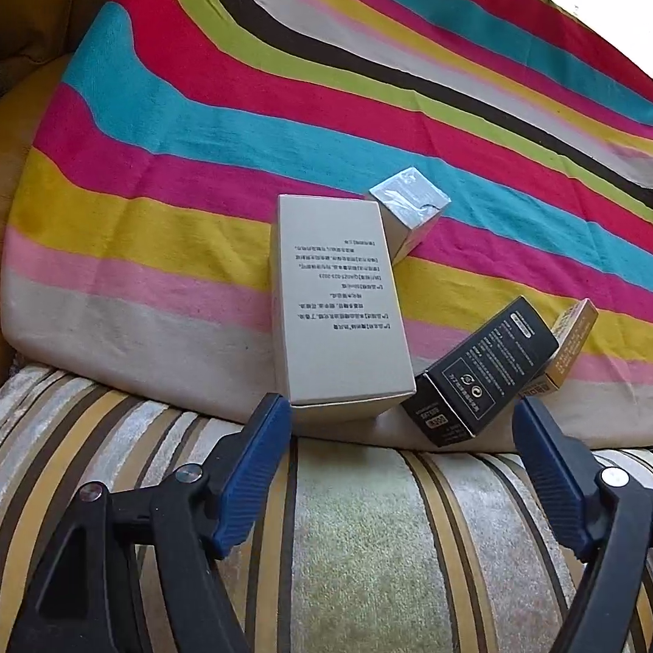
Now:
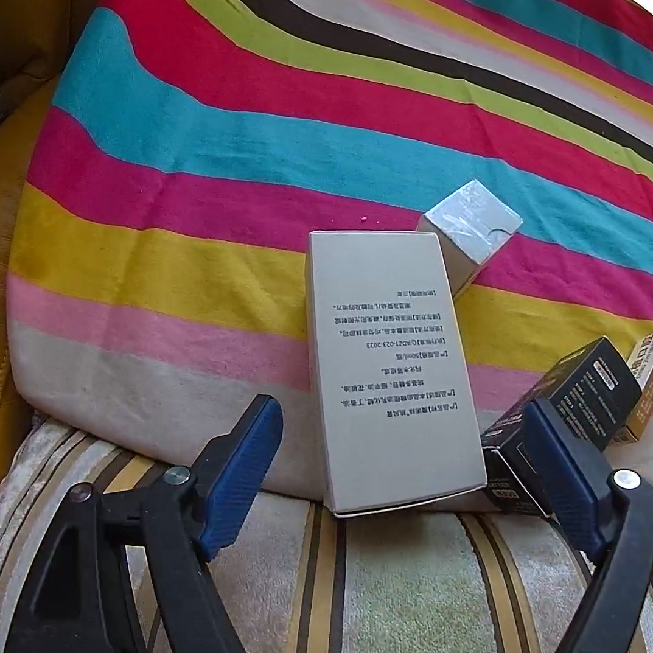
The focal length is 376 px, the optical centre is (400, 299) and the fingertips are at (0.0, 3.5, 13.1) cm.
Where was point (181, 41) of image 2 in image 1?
[173, 41]
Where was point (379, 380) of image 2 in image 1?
[328, 301]
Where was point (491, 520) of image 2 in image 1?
[428, 456]
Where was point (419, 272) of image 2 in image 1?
[362, 227]
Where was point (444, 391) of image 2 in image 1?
[379, 314]
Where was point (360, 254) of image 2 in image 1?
[316, 213]
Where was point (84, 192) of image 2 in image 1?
[81, 163]
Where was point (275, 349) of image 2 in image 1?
[242, 298]
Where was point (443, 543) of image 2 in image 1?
[384, 466]
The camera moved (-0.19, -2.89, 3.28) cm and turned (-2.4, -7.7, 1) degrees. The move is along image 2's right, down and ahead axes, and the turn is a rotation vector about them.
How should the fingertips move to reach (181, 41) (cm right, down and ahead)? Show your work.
Match in image 1: (173, 41)
Lens distortion: too large to triangulate
Depth ≈ 17.8 cm
Right of the camera ≈ -14.9 cm
Down from the camera ≈ -17.5 cm
From the fingertips = (right, down, depth) - fingertips = (-14.9, -17.5, 17.8) - (0.0, 3.5, 13.1) = (-14.9, -21.0, 4.7) cm
If I closed now, would that point be between the fingertips? no
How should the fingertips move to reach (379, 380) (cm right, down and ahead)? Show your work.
Match in image 1: (328, 301)
Lens distortion: small
With the camera's turn undone = (328, 301) rotated by (2.4, 7.7, -1) degrees = (379, 286)
Disparity in y = 286 - 380 = -94 px
Pixels from centre = 286 - 299 = -13 px
Depth = (focal length × move down - pixels from centre × move ahead) / disparity = (376 × (-2.89) - (-13) × 3.28) / (-94) = (-1086.64 - (-42.64)) / (-94) = -1044 / (-94) = 11.1 cm
Right of the camera = (x - centre x) × depth / focal length = (379 - 400) × 11.1 / 376 = -0.6 cm
Down from the camera = (y - centre y) × depth / focal length = (380 - 299) × 11.1 / 376 = 2.4 cm
From the fingertips = (right, down, depth) - fingertips = (-0.6, 2.4, 11.1) - (0.0, 3.5, 13.1) = (-0.6, -1.1, -2.0) cm
If I closed now, would that point be between the fingertips? maybe
